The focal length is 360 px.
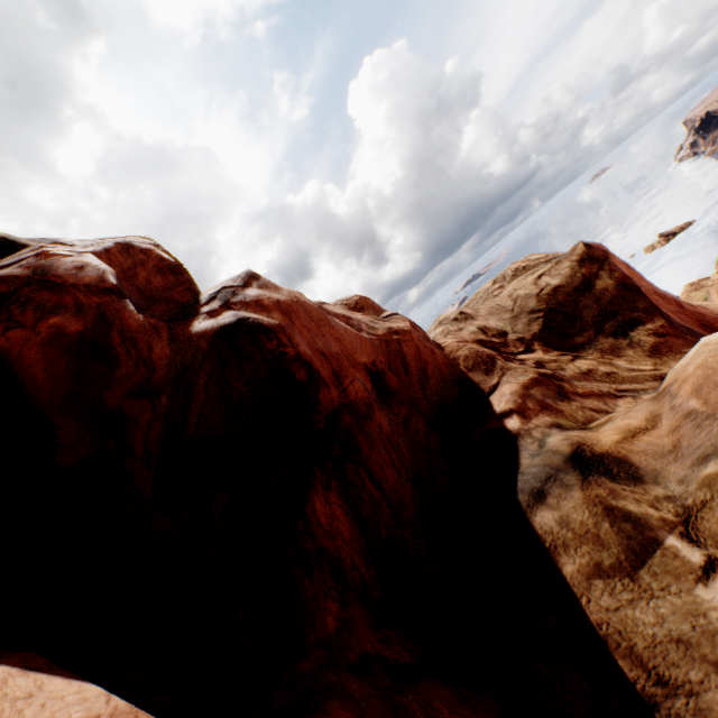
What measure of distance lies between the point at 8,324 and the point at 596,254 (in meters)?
15.0

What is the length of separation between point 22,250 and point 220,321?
3.21 meters

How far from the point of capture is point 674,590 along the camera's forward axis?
390 centimetres

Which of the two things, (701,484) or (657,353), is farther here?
(657,353)

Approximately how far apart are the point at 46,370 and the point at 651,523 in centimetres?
741

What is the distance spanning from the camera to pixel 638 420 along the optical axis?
5.98 meters

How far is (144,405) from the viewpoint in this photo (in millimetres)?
4867

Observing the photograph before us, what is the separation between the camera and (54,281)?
4.76 m

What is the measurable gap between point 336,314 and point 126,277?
4985 millimetres

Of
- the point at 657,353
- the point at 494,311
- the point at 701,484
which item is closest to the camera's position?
the point at 701,484

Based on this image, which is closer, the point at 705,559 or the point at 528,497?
the point at 705,559

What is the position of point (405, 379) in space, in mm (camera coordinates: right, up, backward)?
(1146, -511, -8836)

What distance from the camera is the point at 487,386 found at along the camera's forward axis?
935cm

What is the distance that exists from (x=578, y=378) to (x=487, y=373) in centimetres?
219

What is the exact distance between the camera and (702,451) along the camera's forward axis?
15.3 ft

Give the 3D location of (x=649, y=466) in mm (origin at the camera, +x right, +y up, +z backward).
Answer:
(4168, -1540, -5160)

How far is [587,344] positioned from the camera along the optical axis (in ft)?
35.5

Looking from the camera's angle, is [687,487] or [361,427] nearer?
[687,487]

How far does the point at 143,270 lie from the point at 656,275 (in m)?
93.6

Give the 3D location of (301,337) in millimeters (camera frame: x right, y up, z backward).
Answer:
(-1052, 398, -6539)

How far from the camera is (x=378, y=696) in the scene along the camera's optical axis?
3.25 m

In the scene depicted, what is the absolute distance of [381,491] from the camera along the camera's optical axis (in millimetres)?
5809

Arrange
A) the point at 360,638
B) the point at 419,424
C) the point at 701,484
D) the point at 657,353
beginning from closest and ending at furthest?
the point at 360,638 → the point at 701,484 → the point at 419,424 → the point at 657,353
